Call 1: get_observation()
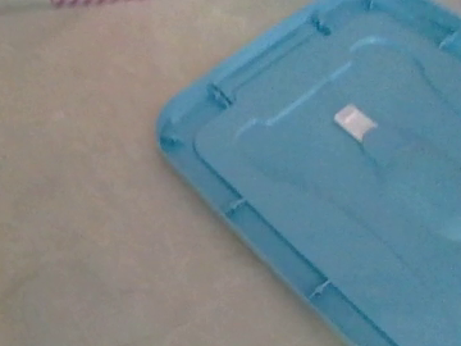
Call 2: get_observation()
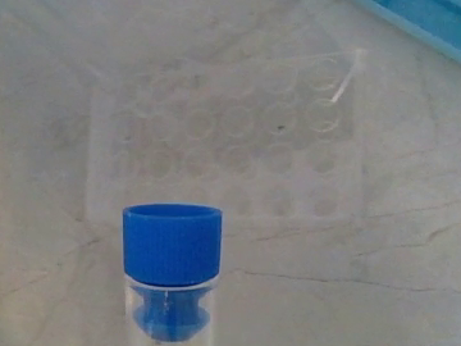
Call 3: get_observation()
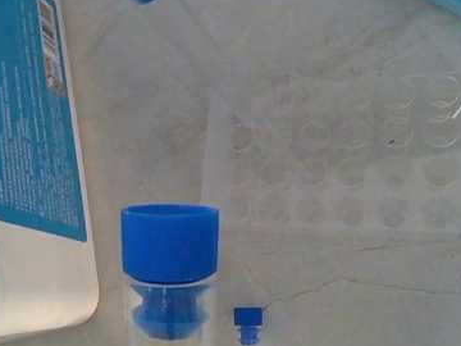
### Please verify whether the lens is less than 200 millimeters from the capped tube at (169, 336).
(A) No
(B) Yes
B

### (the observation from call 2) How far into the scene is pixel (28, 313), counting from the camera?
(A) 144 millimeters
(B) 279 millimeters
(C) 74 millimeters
B

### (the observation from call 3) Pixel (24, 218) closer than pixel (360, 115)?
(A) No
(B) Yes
B

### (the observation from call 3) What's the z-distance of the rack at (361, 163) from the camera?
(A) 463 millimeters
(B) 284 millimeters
B

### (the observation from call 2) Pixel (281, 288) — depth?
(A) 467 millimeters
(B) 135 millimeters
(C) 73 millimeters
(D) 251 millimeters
D

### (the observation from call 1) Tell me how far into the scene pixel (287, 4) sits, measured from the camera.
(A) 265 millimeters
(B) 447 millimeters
B

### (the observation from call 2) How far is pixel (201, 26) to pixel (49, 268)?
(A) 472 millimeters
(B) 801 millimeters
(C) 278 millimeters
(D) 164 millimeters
D

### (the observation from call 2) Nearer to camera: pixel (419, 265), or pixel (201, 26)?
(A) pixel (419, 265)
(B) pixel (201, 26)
A

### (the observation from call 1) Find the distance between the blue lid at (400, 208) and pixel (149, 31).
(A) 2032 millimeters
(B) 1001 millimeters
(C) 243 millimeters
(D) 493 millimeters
C

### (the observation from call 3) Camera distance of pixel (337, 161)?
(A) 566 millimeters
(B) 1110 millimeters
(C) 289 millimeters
C

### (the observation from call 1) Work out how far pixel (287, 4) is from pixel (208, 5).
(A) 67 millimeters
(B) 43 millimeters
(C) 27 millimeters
A

